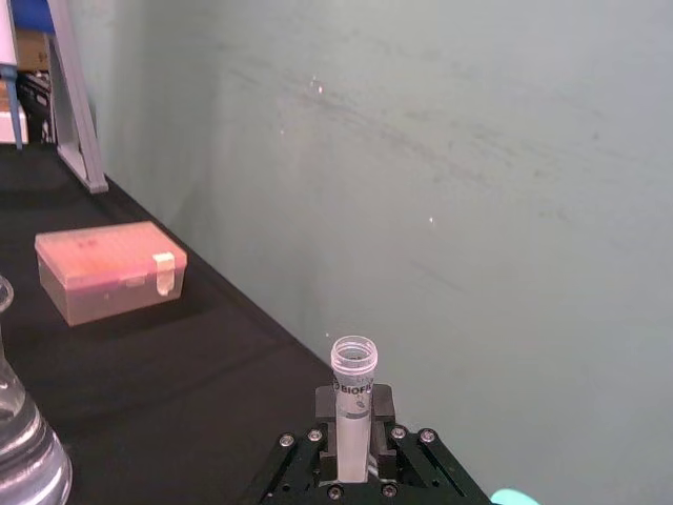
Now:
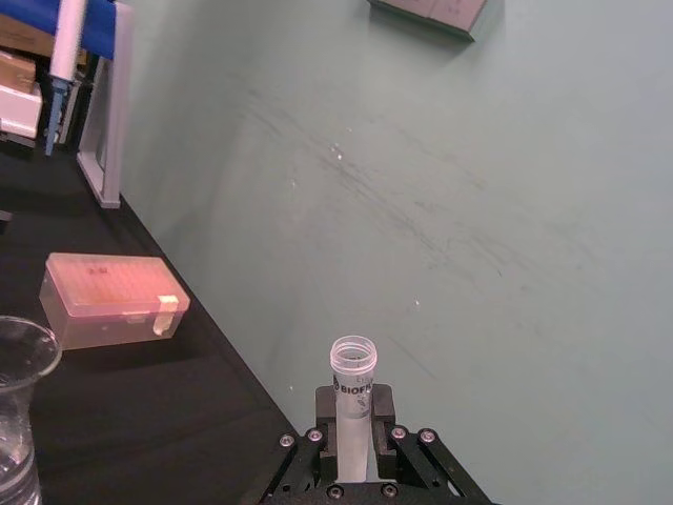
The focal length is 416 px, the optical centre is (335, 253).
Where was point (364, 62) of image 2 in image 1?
out of view
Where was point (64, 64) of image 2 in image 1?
[3, 48]
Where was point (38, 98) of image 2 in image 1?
[21, 114]
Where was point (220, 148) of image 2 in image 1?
[203, 116]
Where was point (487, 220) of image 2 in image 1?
[485, 112]
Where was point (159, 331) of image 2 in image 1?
[164, 292]
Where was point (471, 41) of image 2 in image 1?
out of view
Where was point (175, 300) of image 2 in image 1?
[170, 257]
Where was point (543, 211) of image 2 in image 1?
[543, 86]
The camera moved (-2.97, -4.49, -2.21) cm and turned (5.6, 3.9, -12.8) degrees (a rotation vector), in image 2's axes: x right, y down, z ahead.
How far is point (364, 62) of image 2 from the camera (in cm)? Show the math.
In image 1: out of view, so can't triangulate
Estimated depth ≈ 81.1 cm
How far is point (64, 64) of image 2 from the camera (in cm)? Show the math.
In image 1: (3, 48)
Lens distortion: small
Corrected for the turn = (3, 48) rotated by (-5.6, -3.9, 12.8) degrees = (24, 16)
Shift in y = 16 − 64 = -48 px
Pixels from centre = 16 − 253 = -237 px
Depth = (focal length × move down − pixels from centre × move ahead) / shift = (416 × (-4.49) − (-237) × (-2.21)) / (-48) = (-1867.84 − 523.77) / (-48) = -2391.61 / (-48) = 49.8 cm
